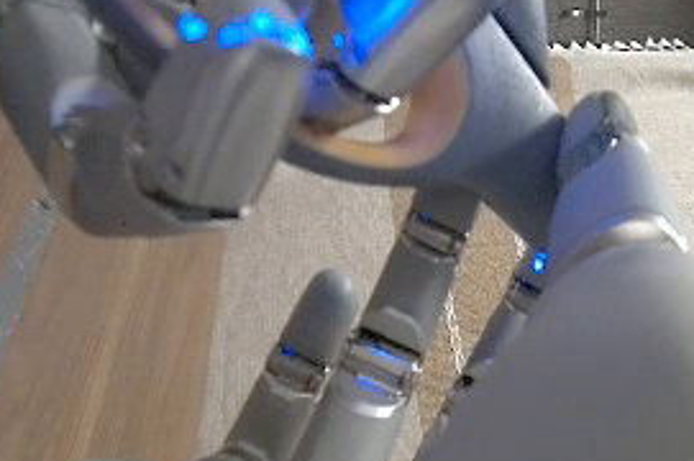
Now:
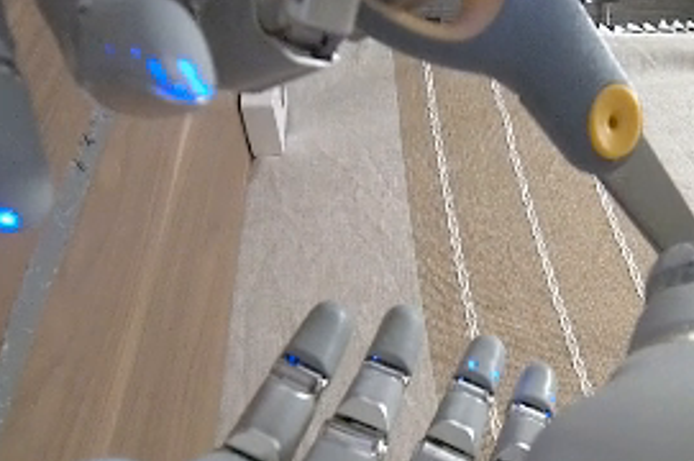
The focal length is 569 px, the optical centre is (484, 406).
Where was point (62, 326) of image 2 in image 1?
[22, 374]
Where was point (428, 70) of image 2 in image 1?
hidden
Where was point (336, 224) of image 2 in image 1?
[320, 246]
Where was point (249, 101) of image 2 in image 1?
hidden
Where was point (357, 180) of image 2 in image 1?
[341, 201]
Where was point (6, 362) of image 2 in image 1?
out of view
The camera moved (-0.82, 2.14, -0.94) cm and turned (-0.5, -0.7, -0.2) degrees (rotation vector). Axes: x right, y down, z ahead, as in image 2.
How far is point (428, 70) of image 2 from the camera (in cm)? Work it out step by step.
In image 1: hidden, so can't triangulate
Estimated depth ≈ 91.6 cm
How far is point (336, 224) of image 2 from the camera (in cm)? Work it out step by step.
In image 1: (320, 246)
Lens distortion: small, but non-square pixels can throw off triangulation
Estimated depth ≈ 72.9 cm
